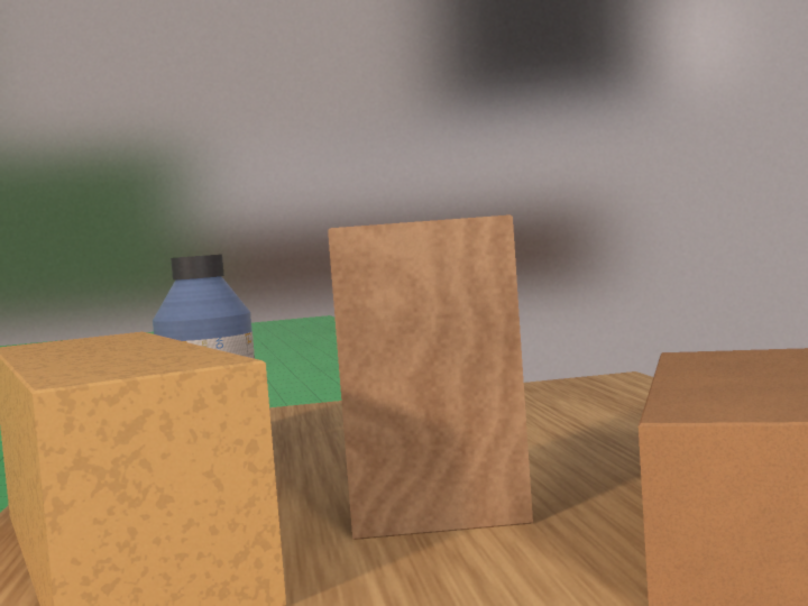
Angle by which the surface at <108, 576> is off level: 90 degrees
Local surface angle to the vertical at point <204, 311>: 34 degrees
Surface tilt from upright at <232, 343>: 0 degrees
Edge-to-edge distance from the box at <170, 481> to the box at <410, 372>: 4.5 cm
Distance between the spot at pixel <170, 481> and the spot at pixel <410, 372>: 11.0 cm
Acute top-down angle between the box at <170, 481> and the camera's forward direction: 28 degrees
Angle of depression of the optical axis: 4 degrees
